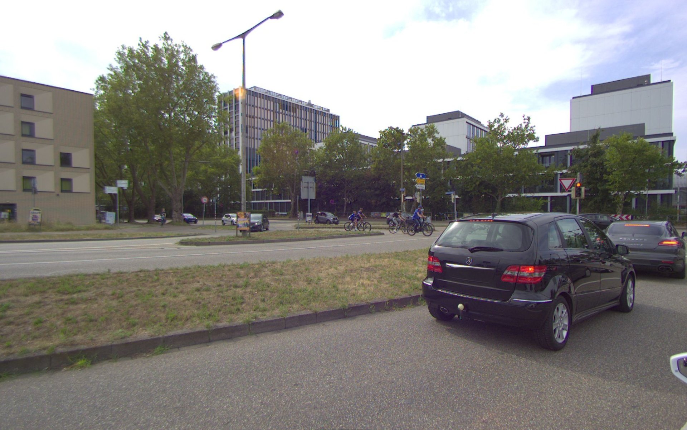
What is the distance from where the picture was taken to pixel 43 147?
3811 cm

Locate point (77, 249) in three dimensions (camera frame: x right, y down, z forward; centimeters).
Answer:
(-881, 100, 1156)

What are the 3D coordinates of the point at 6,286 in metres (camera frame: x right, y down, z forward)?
(-4.89, 0.95, 5.07)

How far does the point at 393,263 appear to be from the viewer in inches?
345

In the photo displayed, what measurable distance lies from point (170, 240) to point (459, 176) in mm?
38231

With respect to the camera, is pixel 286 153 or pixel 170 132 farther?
pixel 286 153

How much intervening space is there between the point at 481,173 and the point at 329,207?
2643cm

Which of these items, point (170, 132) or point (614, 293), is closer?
point (614, 293)

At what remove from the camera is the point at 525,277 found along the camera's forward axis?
3961 millimetres

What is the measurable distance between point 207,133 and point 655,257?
42809 mm

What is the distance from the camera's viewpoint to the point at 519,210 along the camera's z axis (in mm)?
42090

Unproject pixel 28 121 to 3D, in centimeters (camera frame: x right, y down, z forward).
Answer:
(-3358, -974, 3723)

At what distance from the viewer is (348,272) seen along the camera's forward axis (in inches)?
295

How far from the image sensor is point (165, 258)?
9.41 metres

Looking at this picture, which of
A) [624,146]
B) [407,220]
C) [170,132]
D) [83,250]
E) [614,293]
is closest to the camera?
[614,293]

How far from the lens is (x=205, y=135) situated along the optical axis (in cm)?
4270

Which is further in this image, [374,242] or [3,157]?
[3,157]

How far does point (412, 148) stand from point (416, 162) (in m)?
1.82

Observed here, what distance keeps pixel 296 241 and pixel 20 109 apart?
3981 cm

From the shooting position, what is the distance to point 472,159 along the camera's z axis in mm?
42710

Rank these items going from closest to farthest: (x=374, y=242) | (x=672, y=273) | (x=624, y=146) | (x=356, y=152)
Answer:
(x=672, y=273) → (x=374, y=242) → (x=624, y=146) → (x=356, y=152)

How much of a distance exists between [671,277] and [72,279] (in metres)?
12.6

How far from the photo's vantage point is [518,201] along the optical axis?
43.2 m
